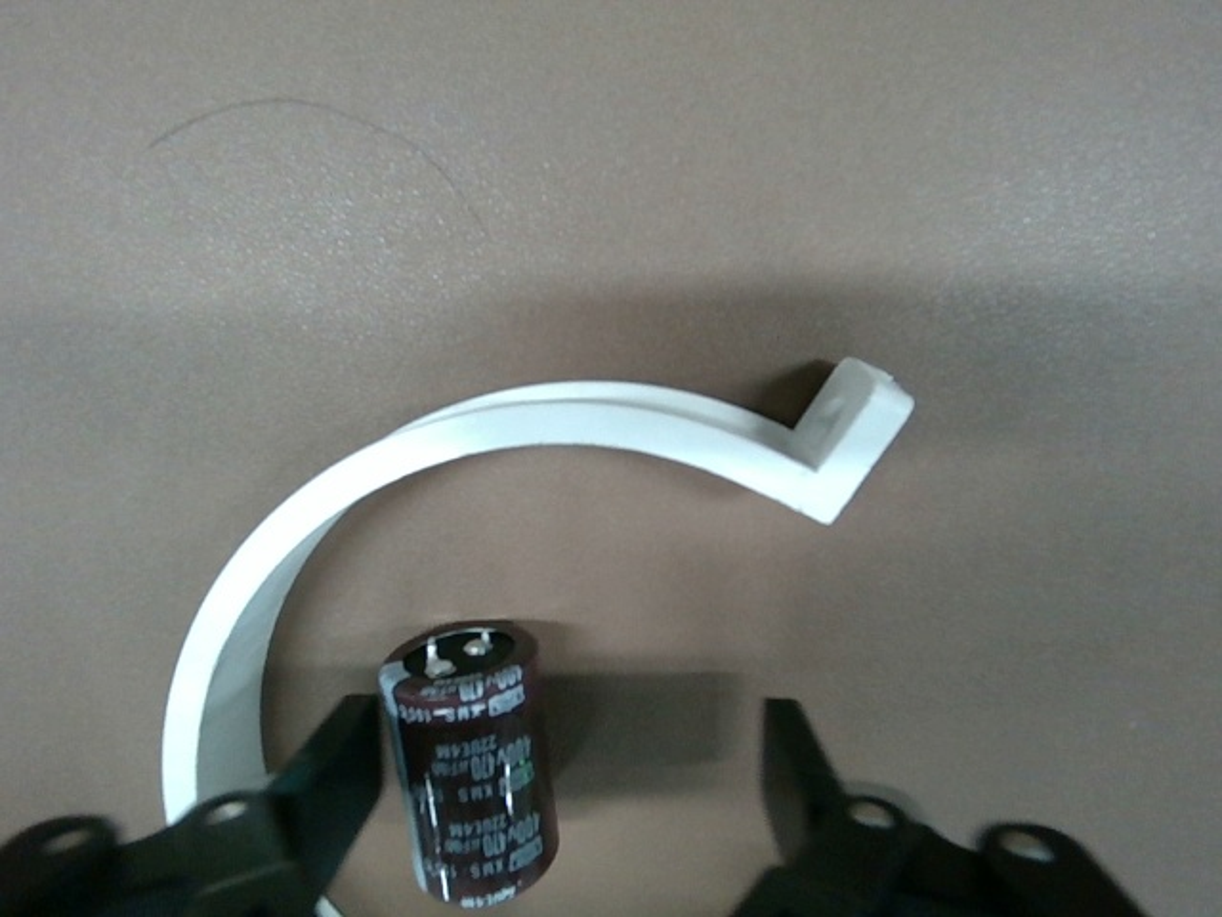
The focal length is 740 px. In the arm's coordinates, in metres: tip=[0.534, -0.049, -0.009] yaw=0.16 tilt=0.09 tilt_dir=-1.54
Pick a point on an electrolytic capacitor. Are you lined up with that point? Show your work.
Electrolytic capacitor: pixel (472, 767)
Going straight down, the gripper lands at: (570, 746)
Error right in the image ≈ -0.016 m
Error up in the image ≈ 0.014 m (measured parallel to the ground, though from here the point appears below the landing spot)
Image right, in the arm's axes = (cos(yaw), sin(yaw)) = (cos(0.16), sin(0.16)) = (0.987, 0.159)
Image up, in the arm's axes = (-sin(yaw), cos(yaw)) = (-0.159, 0.987)
Move = error right × image right + error up × image up = -0.016 × (0.987, 0.159) + 0.014 × (-0.159, 0.987) = (-0.018, 0.011) m
Goal = tip + move = (0.534, -0.049) + (-0.018, 0.011) = (0.516, -0.038) m
Distance to move = √((-0.018)² + 0.011²) = 0.021 m
Lined up (within 0.02 m)? 0.021 ≥ 0.02, so no
